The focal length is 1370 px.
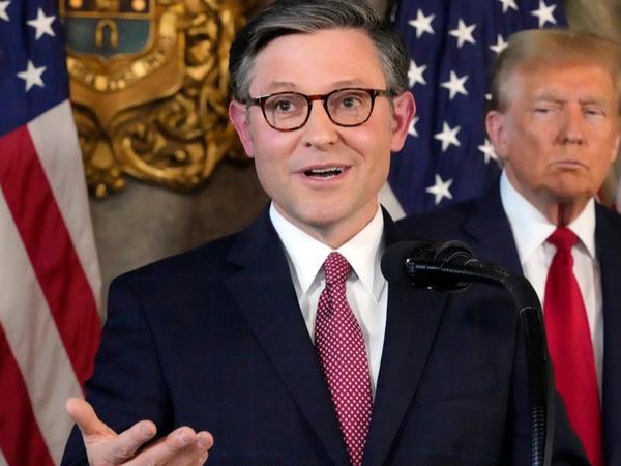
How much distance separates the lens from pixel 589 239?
321cm

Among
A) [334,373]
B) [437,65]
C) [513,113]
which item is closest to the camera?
[334,373]

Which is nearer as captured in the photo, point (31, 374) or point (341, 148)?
point (341, 148)

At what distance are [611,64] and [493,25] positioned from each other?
2.38 feet

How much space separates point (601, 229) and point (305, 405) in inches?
56.6

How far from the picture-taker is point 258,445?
2.00m

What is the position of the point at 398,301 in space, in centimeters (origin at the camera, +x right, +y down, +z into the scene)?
(14, 11, 213)

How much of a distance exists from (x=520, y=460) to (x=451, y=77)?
2.01m

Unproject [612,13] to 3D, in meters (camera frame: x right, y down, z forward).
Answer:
(0.90, -0.65, 4.06)

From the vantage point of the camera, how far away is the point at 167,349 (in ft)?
6.79

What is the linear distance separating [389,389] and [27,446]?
5.77 feet

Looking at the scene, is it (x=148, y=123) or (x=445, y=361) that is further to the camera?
(x=148, y=123)

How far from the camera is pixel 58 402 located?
355cm

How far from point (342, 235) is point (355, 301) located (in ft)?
0.36

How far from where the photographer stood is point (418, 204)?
152 inches

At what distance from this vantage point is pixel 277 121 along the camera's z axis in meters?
2.16

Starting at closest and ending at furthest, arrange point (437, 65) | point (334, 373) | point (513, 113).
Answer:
point (334, 373)
point (513, 113)
point (437, 65)

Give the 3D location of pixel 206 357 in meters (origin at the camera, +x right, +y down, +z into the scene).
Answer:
(-0.16, 0.19, 2.07)

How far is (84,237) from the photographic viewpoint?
3.57 metres

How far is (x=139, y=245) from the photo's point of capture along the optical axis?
3824 millimetres

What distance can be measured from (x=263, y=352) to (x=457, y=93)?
1.95 m

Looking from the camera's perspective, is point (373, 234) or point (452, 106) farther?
point (452, 106)

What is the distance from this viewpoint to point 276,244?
2.20 meters
